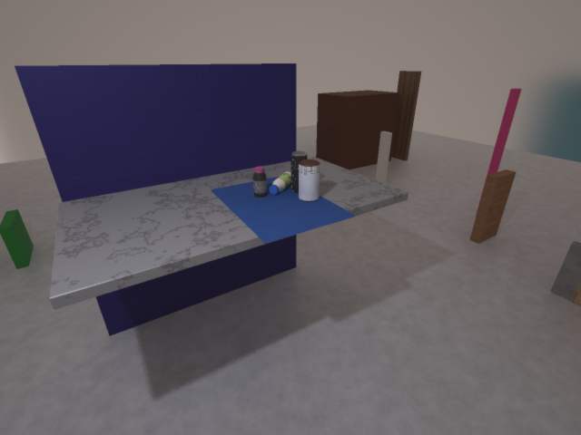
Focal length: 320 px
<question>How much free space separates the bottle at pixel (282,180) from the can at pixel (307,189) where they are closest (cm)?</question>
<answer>around 6.4cm</answer>
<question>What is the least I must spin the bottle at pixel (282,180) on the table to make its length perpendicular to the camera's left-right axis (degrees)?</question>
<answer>around 21 degrees</answer>
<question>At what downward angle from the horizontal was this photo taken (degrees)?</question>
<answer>around 26 degrees</answer>
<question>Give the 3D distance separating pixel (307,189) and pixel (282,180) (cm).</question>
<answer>around 12.6cm</answer>
